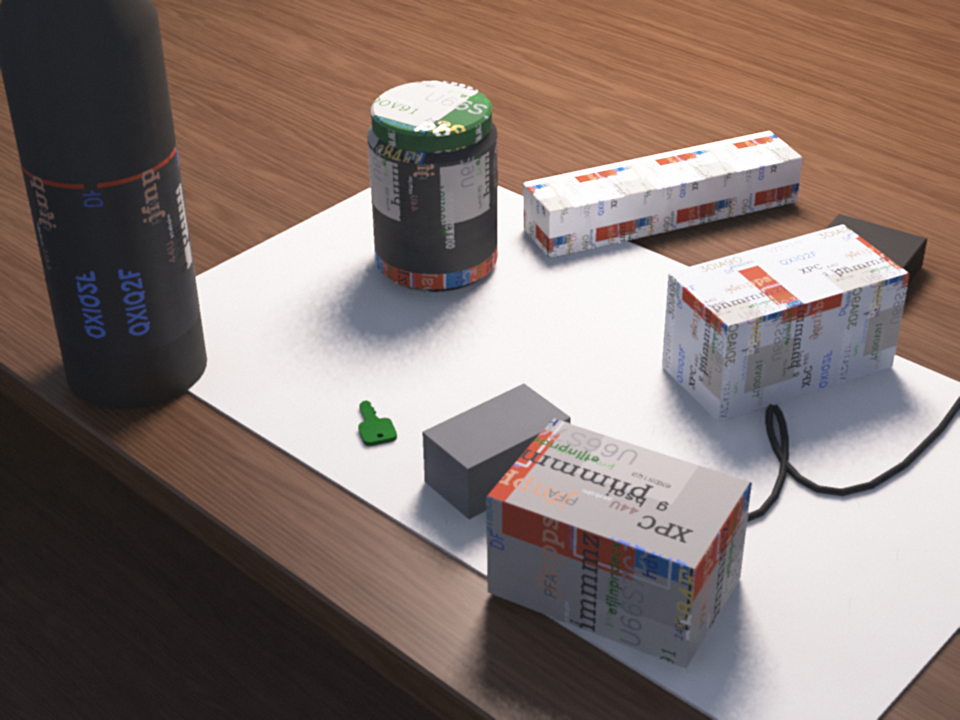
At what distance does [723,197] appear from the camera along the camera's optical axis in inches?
42.59

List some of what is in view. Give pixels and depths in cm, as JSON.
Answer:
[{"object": "key", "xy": [375, 427], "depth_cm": 89.1}, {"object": "jar", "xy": [434, 185], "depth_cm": 96.4}]

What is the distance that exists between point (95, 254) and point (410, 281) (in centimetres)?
23.4

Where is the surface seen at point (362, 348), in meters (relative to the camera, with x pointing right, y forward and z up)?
(-0.076, 0.965, 0.007)

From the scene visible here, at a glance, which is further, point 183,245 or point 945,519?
point 183,245

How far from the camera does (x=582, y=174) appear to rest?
1072 millimetres

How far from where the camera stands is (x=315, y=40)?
1371 mm

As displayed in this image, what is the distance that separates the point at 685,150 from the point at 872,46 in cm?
34.1

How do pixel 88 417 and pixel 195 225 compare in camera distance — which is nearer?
pixel 88 417

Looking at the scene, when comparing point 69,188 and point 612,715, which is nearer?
point 612,715

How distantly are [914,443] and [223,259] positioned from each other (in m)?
0.487

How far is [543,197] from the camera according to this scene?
3.430 ft

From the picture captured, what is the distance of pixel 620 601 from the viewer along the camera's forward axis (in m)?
0.734

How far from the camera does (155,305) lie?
88.2 cm

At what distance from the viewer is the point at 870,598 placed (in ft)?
2.542

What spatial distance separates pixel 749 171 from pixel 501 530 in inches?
17.14

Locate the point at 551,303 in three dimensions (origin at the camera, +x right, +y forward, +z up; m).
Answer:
(0.048, 1.005, 0.038)

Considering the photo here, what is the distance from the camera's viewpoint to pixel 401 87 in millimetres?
1002
